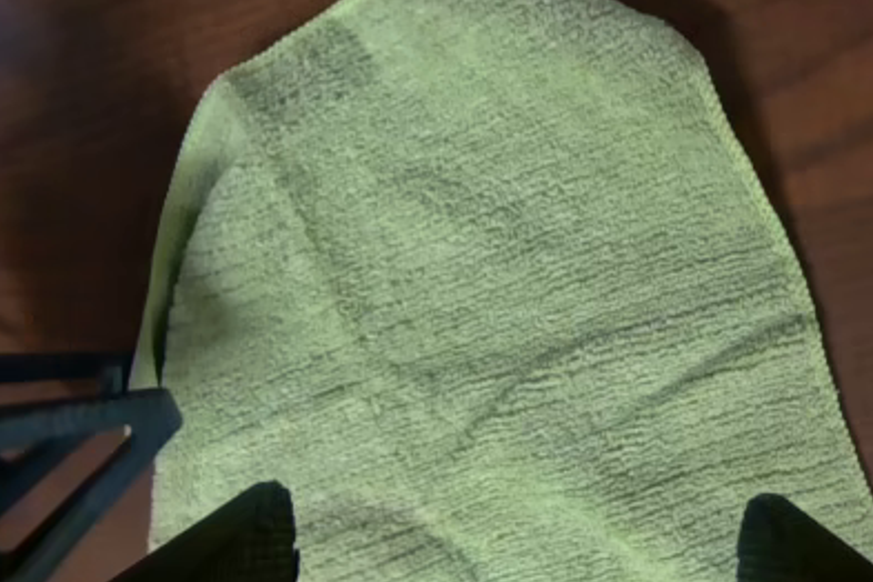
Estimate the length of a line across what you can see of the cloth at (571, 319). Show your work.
True span ≈ 23.5 cm
Endpoints: (145, 319), (816, 319)
Apparent span = 816 - 145 = 671 px
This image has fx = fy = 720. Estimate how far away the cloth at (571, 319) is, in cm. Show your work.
Distance from the camera = focal length · true span / apparent span = 720 · 23.5 / 671 = 25.2 cm
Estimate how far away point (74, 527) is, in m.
0.21
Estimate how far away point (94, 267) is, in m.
0.30
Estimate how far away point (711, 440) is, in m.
0.22
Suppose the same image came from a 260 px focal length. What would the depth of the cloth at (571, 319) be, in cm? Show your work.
Distance from the camera = focal length · true span / apparent span = 260 · 23.5 / 671 = 9.1 cm
